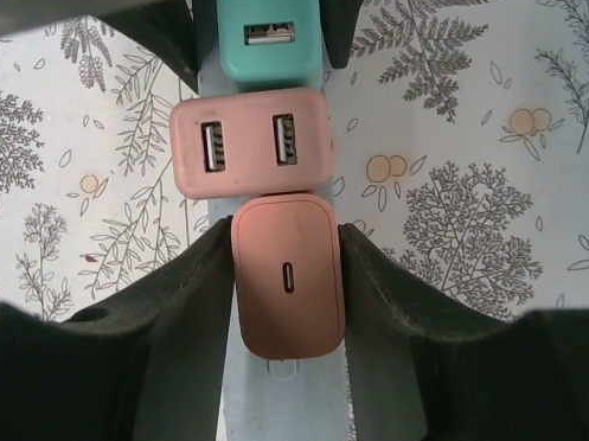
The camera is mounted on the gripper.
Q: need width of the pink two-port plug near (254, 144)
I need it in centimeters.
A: 2.5 cm or so.
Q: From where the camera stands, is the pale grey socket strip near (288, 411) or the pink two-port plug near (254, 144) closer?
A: The pink two-port plug is nearer.
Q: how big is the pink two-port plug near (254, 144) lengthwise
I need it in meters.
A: Looks like 0.039 m.
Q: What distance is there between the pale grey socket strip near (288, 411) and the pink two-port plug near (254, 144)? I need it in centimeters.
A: It comes to 10.4 cm.
